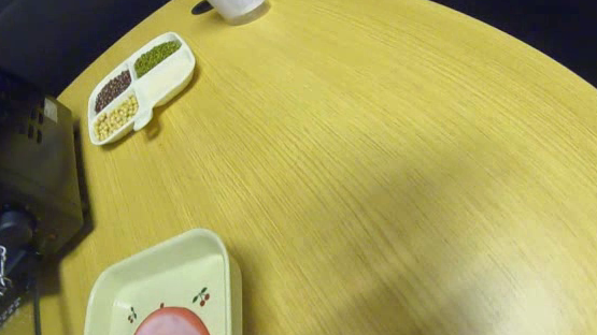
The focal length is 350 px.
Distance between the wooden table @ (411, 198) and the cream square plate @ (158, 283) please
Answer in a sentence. In the real scene, the wooden table @ (411, 198) and the cream square plate @ (158, 283) are separated by 175mm, point to point.
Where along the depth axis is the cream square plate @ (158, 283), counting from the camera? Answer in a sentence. The camera depth at the cream square plate @ (158, 283) is 208mm.
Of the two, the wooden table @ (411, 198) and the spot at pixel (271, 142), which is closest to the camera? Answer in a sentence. From the camera's viewpoint, the closer of the wooden table @ (411, 198) and the spot at pixel (271, 142) is the wooden table @ (411, 198).
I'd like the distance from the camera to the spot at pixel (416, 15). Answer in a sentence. In this image, the depth of the spot at pixel (416, 15) is roughly 284mm.
